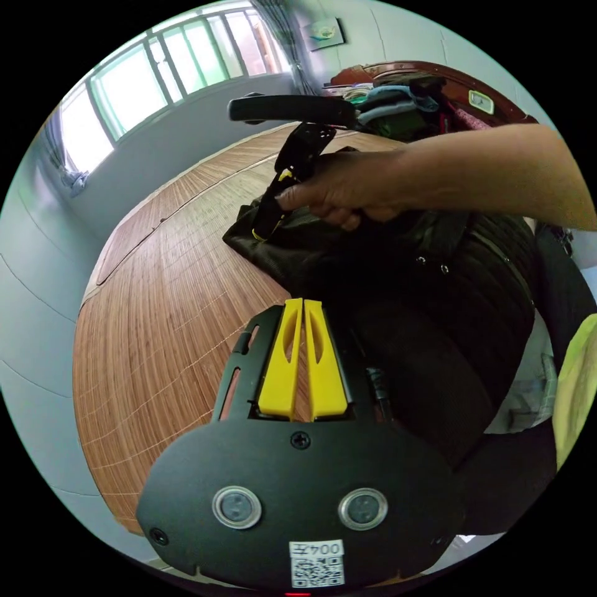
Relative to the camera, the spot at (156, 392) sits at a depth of 0.26 m.
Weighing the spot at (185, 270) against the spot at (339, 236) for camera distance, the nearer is the spot at (339, 236).
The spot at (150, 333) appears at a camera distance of 0.33 m.
